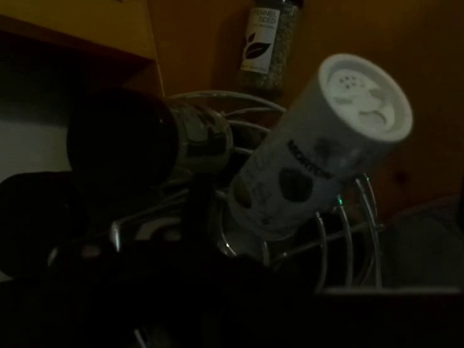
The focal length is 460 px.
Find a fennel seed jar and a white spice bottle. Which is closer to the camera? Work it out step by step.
Fennel seed jar: pixel (272, 35), depth ≈ 36.6 cm
White spice bottle: pixel (301, 164), depth ≈ 17.9 cm
Compare the depths: 17.9 < 36.6
Closer to the camera: white spice bottle
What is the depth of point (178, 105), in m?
0.198
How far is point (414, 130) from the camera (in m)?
0.376
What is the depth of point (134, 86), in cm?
44.1
